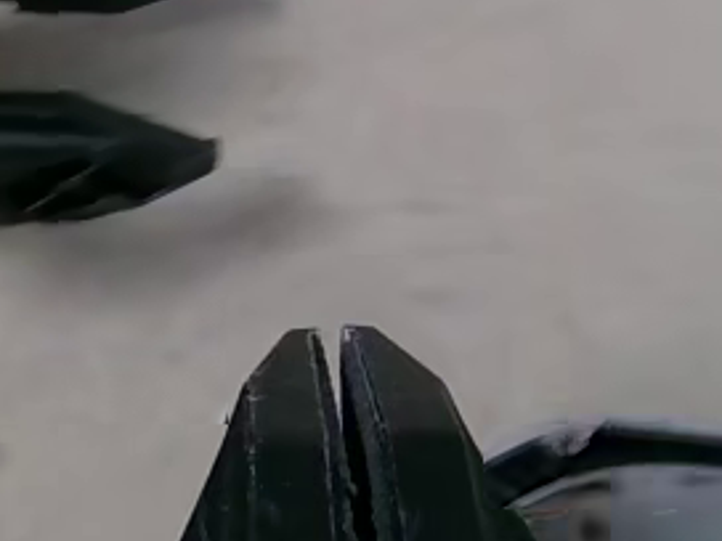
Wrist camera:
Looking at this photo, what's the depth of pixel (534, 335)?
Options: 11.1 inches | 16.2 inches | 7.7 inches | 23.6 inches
7.7 inches
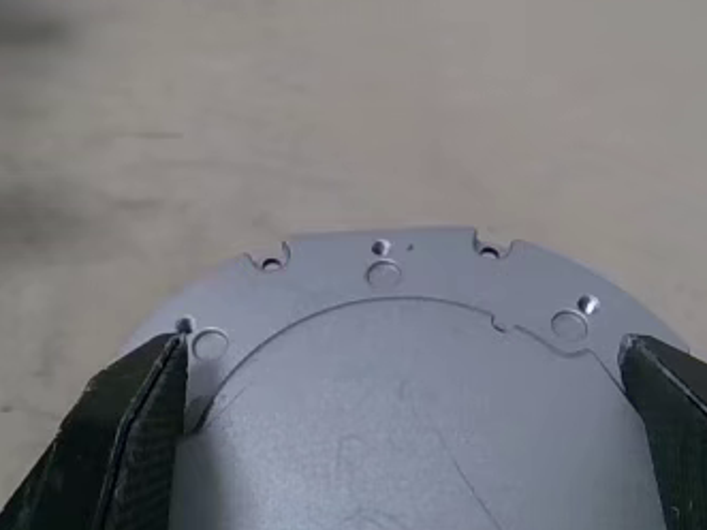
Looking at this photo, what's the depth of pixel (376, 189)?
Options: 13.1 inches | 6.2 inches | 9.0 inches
6.2 inches
